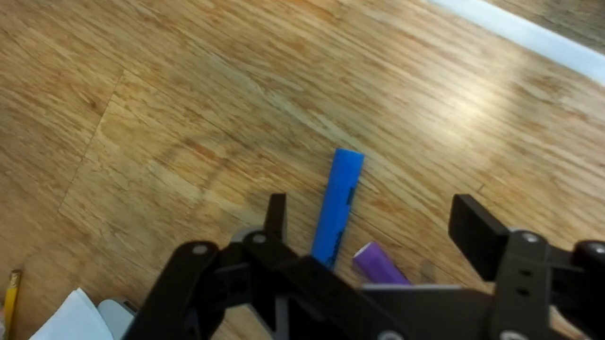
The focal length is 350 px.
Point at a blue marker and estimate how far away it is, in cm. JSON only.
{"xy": [347, 162], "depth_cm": 21.0}
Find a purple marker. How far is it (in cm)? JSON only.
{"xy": [372, 261], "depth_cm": 20.8}
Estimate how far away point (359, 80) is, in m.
0.223
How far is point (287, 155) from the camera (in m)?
0.236
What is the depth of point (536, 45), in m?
0.199
